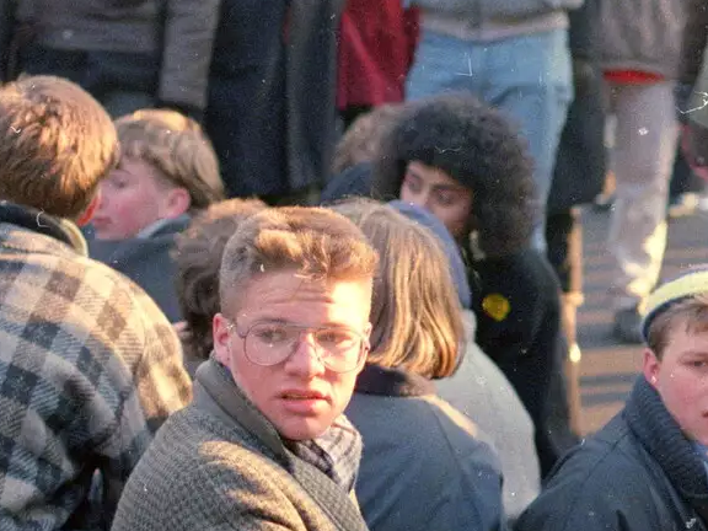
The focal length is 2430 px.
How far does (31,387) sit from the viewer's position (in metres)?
4.09

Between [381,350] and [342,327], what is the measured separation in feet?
3.11

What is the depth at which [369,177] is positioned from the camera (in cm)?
532

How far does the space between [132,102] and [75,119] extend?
2634 millimetres

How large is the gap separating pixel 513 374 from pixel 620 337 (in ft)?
9.82

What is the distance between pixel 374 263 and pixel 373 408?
0.84 m

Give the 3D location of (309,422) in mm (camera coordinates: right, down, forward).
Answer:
(-58, 204, 3170)

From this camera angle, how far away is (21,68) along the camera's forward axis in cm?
712

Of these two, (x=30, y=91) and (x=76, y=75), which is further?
(x=76, y=75)

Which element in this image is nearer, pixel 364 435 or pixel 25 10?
pixel 364 435

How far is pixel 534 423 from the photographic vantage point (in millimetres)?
5444

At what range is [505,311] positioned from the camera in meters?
5.33

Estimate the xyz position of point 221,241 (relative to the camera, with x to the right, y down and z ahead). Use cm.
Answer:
(-23, -4, 433)

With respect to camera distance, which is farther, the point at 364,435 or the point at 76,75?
the point at 76,75

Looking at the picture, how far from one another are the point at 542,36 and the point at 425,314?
3212mm

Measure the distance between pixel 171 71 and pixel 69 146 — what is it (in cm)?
264

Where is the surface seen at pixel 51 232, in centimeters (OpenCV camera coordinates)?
(-53, -6, 437)

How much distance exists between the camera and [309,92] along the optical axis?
7530 millimetres

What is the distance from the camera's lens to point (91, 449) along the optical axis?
4166mm

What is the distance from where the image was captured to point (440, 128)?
5.15 m

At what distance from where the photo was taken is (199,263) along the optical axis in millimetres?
4321
